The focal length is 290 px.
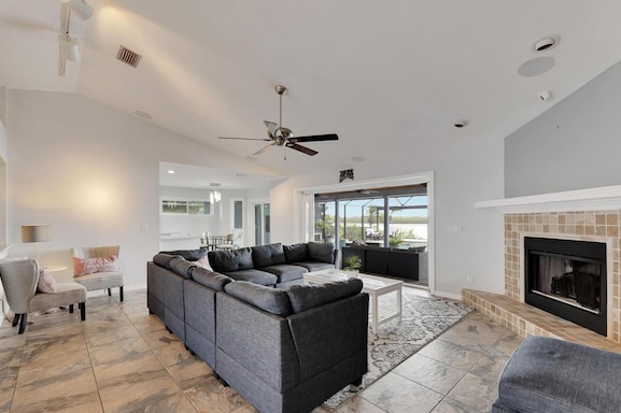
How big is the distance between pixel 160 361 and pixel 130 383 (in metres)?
0.35

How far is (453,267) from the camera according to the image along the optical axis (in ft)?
15.5

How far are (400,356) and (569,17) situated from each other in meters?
3.12

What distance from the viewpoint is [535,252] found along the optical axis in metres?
3.61

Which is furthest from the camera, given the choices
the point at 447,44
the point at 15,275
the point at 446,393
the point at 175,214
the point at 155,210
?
the point at 175,214

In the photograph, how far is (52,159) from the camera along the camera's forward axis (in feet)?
15.7

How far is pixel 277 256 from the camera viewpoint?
537 centimetres

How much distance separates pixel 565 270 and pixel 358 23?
350 cm

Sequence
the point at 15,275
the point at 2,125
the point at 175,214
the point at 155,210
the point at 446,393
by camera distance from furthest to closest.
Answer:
the point at 175,214, the point at 155,210, the point at 2,125, the point at 15,275, the point at 446,393

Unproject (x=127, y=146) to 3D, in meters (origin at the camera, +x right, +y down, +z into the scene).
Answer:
(-3.38, -1.09, 5.44)

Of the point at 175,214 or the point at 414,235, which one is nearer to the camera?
the point at 414,235

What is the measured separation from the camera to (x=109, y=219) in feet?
17.1

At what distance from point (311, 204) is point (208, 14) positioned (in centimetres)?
538

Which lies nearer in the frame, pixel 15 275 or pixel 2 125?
pixel 15 275

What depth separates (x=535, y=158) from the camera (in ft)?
12.1

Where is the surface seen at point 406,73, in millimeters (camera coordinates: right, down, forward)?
(1017, -1407, 3129)

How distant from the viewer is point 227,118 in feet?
16.3

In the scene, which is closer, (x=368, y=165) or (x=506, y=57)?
(x=506, y=57)

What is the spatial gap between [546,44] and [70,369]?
5.00 metres

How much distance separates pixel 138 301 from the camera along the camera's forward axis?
4.57 meters

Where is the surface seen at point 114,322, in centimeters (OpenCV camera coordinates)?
(-250, 148, 370)

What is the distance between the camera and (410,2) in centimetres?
230

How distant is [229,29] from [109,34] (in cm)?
168
